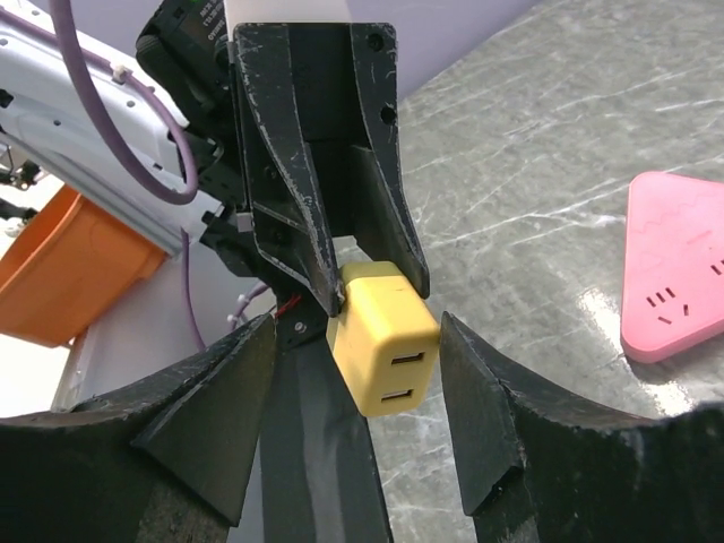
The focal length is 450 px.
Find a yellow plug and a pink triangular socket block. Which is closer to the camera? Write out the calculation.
Yellow plug: at (382, 338), depth: about 13.9 cm
Pink triangular socket block: at (672, 308), depth: about 28.0 cm
Comparison: 13.9 < 28.0
Closer: yellow plug
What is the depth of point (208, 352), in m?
0.11
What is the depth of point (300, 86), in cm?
19.8
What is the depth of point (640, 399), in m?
0.29
